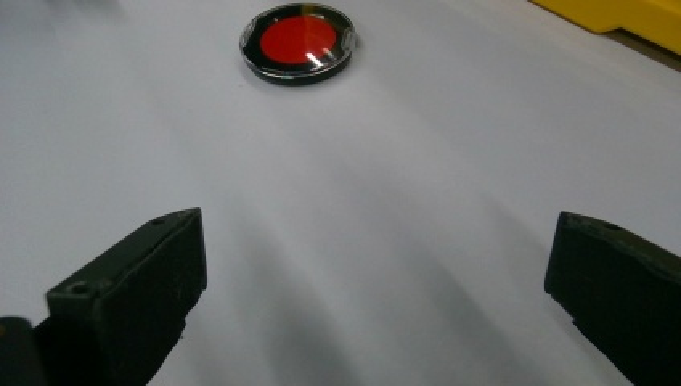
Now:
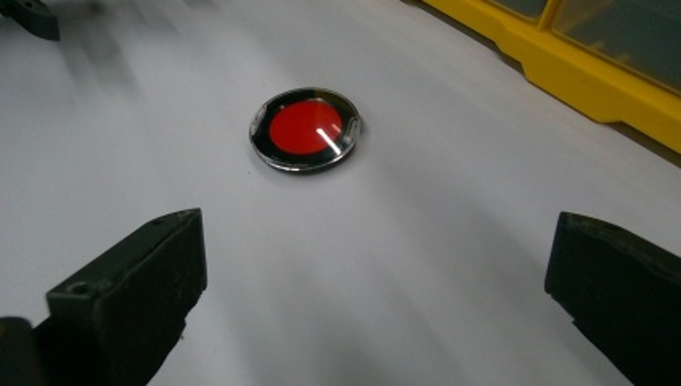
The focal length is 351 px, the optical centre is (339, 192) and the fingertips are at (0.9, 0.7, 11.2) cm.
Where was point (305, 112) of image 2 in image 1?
[297, 27]
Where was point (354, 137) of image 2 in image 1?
[349, 47]
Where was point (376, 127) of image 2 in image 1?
[372, 43]
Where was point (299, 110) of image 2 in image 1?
[291, 24]
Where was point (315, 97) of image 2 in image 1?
[309, 13]
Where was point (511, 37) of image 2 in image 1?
out of view
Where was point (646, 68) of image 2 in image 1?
out of view
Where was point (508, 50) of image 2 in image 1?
out of view
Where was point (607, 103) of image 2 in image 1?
[607, 10]
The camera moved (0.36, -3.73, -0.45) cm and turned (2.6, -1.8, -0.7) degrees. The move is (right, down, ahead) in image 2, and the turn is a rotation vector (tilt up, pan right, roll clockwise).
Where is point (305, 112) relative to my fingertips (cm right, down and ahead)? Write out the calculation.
In image 1: (297, 27)
Lens distortion: small
With the camera's turn undone = (297, 27) rotated by (-2.6, 1.8, 0.7) degrees = (311, 46)
Shift in y = 46 - 112 = -66 px
Pixels from centre = 46 - 192 = -146 px
Depth = (focal length * move down - pixels from centre * move ahead) / shift = (351 * (-3.73) - (-146) * (-0.45)) / (-66) = (-1309.23 - 65.7) / (-66) = -1374.93 / (-66) = 20.8 cm
Right of the camera = (x - centre x) * depth / focal length = (305 - 339) * 20.8 / 351 = -2.0 cm
Down from the camera = (y - centre y) * depth / focal length = (112 - 192) * 20.8 / 351 = -4.7 cm
From the fingertips = (right, down, depth) - fingertips = (-2.0, -4.7, 20.8) - (0.9, 0.7, 11.2) = (-2.9, -5.4, 9.6) cm
Between the fingers? no
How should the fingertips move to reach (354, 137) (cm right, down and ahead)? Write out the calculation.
In image 1: (349, 47)
Lens distortion: small
With the camera's turn undone = (349, 47) rotated by (-2.6, 1.8, 0.7) degrees = (361, 65)
Shift in y = 65 - 137 = -72 px
Pixels from centre = 65 - 192 = -127 px
Depth = (focal length * move down - pixels from centre * move ahead) / shift = (351 * (-3.73) - (-127) * (-0.45)) / (-72) = (-1309.23 - 57.15) / (-72) = -1366.38 / (-72) = 19.0 cm
Right of the camera = (x - centre x) * depth / focal length = (354 - 339) * 19.0 / 351 = 0.8 cm
Down from the camera = (y - centre y) * depth / focal length = (137 - 192) * 19.0 / 351 = -3.0 cm
From the fingertips = (right, down, depth) - fingertips = (0.8, -3.0, 19.0) - (0.9, 0.7, 11.2) = (-0.1, -3.7, 7.8) cm
Between the fingers? no
